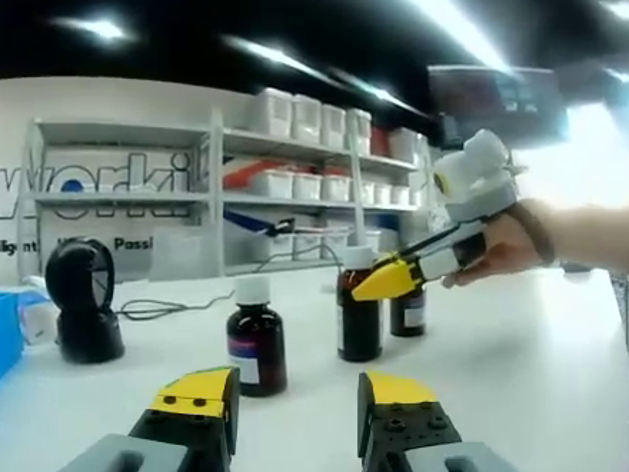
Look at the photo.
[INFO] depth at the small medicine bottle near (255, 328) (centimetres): 22.8
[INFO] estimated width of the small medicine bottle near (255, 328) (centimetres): 4.4
